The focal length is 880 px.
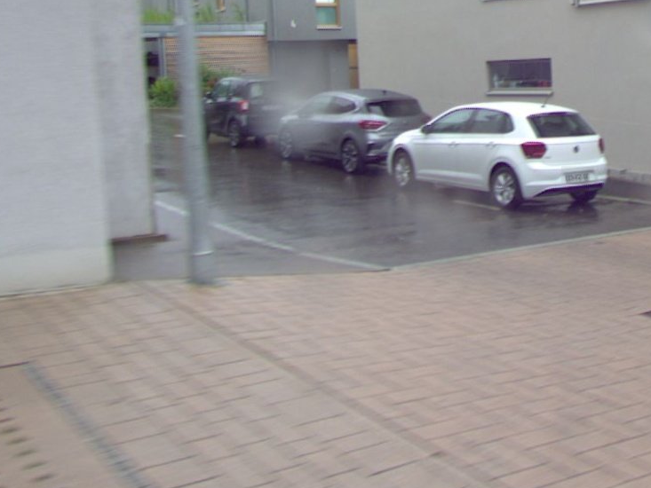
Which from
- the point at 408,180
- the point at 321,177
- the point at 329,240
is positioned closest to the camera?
the point at 329,240

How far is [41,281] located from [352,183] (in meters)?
9.65

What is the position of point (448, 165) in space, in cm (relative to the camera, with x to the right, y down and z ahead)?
(184, -112, 1336)

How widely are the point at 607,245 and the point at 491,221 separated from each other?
229 centimetres

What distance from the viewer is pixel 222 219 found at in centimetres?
1229

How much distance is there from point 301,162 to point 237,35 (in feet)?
58.1

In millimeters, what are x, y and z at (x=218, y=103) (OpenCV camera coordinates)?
(-2419, -3139, 21212)

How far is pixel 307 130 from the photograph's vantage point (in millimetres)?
17924

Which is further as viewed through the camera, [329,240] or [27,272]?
[329,240]

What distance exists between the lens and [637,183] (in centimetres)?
1383

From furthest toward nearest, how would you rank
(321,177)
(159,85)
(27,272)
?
(159,85) > (321,177) > (27,272)

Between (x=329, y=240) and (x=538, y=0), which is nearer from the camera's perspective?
(x=329, y=240)

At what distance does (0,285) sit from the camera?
6.98 metres

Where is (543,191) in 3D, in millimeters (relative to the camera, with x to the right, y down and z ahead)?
(2946, -658, 11866)

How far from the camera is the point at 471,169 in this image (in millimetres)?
12887

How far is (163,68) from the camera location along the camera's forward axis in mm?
33857

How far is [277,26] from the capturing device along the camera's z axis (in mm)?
35322

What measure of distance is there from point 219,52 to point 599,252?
2774cm

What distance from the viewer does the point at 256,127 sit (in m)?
20.5

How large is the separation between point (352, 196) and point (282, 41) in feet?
78.3

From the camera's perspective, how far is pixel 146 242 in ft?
34.1

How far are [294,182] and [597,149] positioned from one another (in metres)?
5.31

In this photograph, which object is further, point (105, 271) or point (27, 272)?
point (105, 271)
